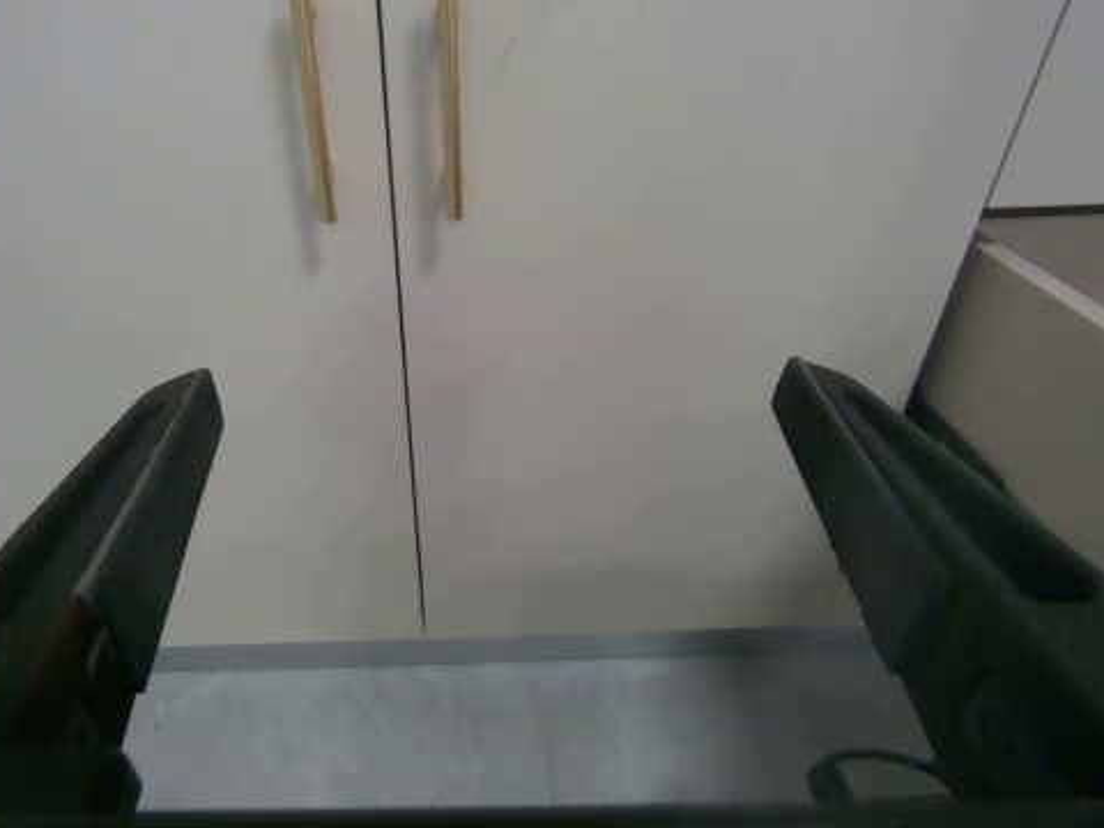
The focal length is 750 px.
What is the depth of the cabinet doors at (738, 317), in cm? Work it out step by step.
Real size ≈ 40.1 cm
Endpoints: (405, 317), (937, 317)
Apparent size = 937 - 405 = 532 px
Depth = focal length · real size / apparent size = 750 · 40.1 / 532 = 56.5 cm
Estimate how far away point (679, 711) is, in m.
0.807
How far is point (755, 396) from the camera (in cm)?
60.1
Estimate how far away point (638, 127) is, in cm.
47.5
